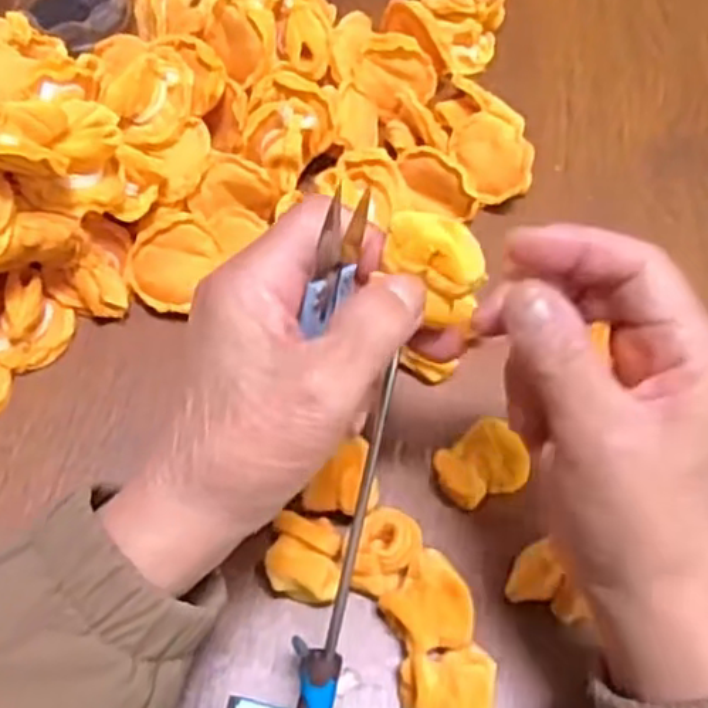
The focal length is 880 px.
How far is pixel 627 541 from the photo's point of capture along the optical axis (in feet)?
0.882

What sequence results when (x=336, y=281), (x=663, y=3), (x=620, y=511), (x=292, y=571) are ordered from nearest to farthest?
(x=620, y=511), (x=336, y=281), (x=292, y=571), (x=663, y=3)

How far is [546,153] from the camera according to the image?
0.498m

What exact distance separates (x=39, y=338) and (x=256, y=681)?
7.34 inches

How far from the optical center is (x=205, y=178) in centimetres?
43.8

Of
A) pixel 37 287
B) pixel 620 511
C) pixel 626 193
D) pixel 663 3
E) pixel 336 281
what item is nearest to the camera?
pixel 620 511

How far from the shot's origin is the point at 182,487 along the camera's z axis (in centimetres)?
27.3

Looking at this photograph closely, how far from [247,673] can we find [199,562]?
11.7 centimetres

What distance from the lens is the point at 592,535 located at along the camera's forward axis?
0.272 metres

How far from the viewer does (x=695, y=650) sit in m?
0.280

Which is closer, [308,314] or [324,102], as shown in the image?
[308,314]

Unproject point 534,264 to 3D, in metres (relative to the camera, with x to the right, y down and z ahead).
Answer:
(0.059, -0.030, 0.295)

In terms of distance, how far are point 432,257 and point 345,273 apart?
0.097ft

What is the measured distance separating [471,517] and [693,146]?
0.838 ft

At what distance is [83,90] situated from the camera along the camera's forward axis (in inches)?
16.11

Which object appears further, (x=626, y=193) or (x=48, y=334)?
(x=626, y=193)

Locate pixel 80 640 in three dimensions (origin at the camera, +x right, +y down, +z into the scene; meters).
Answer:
(-0.083, 0.086, 0.269)

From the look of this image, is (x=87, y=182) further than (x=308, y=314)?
Yes

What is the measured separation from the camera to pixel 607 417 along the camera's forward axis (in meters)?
0.264

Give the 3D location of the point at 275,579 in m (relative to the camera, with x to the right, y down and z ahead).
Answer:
(-0.033, 0.092, 0.368)

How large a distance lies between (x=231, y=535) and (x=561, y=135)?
331 mm

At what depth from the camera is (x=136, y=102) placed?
1.388 ft

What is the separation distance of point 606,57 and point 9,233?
1.193ft
